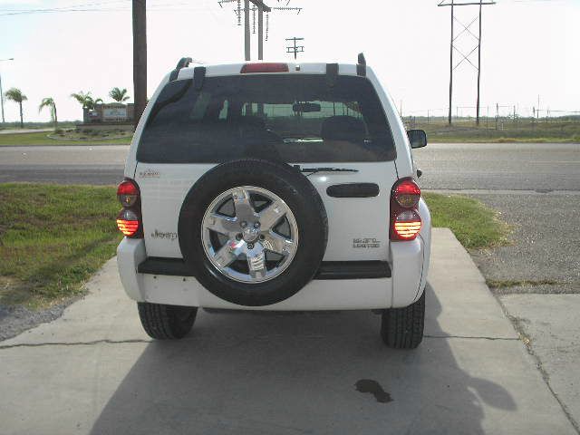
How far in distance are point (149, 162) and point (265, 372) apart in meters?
1.49

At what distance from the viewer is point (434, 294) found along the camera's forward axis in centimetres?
542

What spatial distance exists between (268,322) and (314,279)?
4.82 ft

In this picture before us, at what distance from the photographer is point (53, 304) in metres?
5.37

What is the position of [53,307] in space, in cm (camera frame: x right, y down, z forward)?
(-200, 76, 526)

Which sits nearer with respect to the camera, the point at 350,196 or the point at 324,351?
the point at 350,196

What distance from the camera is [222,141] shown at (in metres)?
3.71

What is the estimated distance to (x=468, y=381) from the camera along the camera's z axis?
3.72 meters

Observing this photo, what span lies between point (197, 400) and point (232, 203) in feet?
3.74

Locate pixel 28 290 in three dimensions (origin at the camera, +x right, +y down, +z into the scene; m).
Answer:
(-2.39, 0.67, 5.68)

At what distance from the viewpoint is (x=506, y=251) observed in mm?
6918

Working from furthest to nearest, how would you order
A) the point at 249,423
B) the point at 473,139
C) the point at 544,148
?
the point at 473,139
the point at 544,148
the point at 249,423

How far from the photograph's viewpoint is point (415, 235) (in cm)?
364

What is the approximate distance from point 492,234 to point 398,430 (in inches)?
200

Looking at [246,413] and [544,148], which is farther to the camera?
[544,148]

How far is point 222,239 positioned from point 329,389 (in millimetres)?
1085

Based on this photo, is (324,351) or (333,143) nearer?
(333,143)

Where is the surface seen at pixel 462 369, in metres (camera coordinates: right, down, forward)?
(1.08, 0.95, 3.90)

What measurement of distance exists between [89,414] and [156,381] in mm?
487

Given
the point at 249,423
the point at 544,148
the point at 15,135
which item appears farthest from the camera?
the point at 15,135

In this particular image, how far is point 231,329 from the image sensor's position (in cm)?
477

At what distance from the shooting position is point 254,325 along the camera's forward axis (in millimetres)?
4840

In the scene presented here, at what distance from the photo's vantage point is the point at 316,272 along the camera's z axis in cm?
352
